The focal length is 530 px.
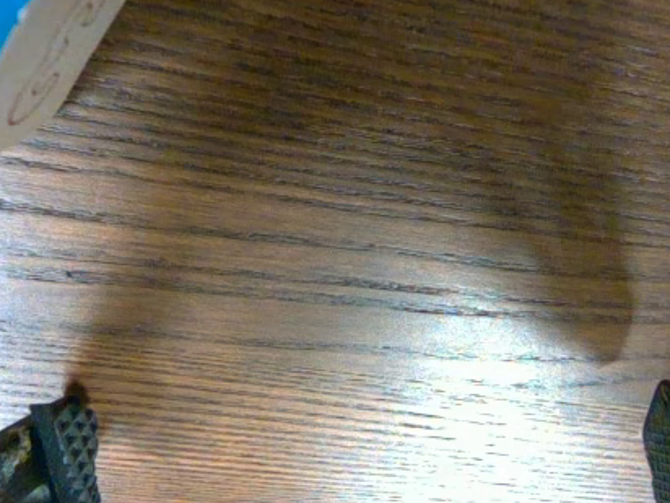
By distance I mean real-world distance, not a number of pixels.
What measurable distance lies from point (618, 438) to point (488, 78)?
8.6 centimetres

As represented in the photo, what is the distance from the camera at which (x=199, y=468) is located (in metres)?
0.109

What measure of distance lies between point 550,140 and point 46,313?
3.38 inches

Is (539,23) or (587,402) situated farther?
(587,402)

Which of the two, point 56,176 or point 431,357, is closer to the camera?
point 56,176

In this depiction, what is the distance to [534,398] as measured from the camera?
0.106 meters

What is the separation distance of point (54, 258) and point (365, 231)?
49 millimetres

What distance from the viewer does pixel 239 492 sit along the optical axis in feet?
0.370

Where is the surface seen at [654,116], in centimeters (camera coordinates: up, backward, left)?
(2.1, -7.9, -4.9)

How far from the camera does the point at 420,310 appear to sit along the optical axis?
9.3 centimetres

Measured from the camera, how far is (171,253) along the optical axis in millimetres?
85

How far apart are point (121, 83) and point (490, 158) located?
5.4 cm

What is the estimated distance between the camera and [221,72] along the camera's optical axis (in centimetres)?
7.2

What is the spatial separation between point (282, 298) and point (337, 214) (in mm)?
18

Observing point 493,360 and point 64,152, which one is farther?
point 493,360

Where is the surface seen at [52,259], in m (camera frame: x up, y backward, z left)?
(-0.001, -0.084, 0.044)

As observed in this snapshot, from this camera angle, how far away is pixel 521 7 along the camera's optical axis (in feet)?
0.230

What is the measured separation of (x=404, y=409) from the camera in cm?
10.5

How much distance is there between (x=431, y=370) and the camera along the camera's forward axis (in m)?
0.100

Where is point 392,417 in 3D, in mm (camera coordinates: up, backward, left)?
(-33, -106, -12)
